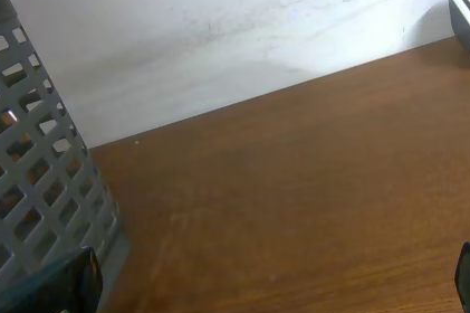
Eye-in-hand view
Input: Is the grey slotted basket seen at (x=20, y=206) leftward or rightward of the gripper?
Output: left
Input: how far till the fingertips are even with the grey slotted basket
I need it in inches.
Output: 5.6
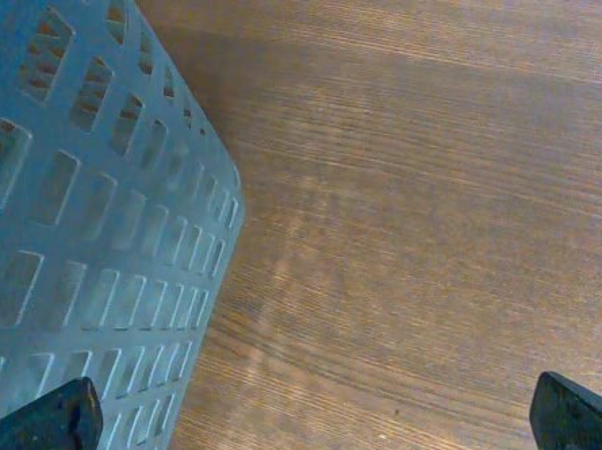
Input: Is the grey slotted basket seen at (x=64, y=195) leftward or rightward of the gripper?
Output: left
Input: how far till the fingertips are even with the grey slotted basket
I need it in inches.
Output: 3.1
